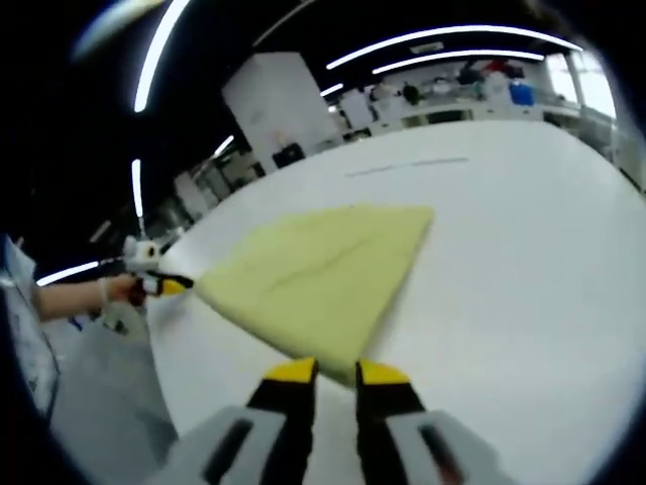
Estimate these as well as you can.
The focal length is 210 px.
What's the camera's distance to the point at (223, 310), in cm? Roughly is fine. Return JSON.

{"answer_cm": 25}

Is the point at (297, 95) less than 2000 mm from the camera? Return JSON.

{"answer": false}

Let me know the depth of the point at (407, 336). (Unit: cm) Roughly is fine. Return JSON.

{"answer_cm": 13}

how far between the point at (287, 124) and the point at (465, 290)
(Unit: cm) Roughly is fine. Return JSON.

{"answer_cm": 309}

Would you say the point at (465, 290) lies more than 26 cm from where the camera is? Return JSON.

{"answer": false}

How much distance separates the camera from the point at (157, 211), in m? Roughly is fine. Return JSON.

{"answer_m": 3.87}

